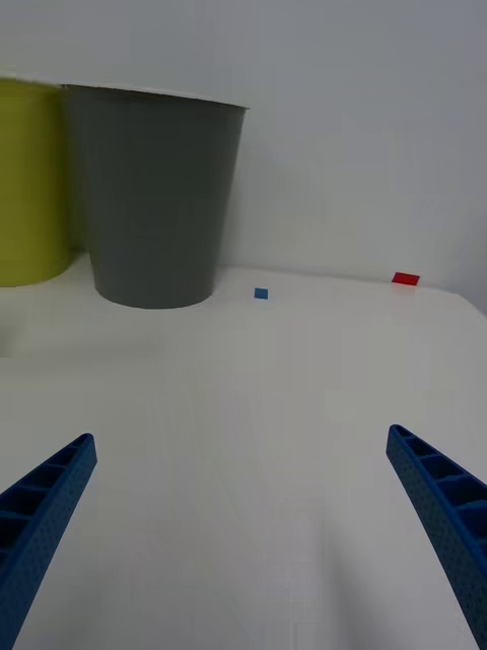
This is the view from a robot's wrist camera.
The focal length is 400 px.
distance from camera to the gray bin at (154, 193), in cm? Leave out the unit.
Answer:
41.4
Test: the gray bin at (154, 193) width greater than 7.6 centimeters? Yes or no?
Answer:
Yes
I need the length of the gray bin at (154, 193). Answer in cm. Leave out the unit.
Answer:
22.7
